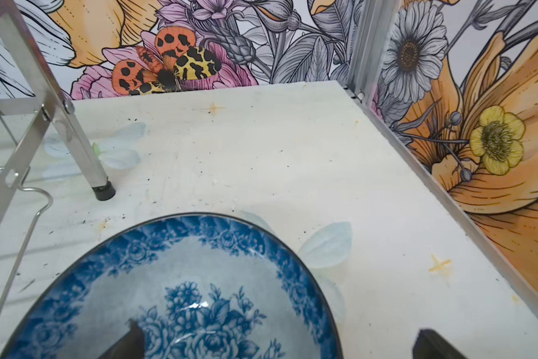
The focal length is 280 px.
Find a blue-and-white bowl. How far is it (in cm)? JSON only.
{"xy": [220, 294], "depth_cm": 14.5}
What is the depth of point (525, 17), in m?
0.246
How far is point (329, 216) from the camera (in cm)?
25.4
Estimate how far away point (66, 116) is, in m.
0.198
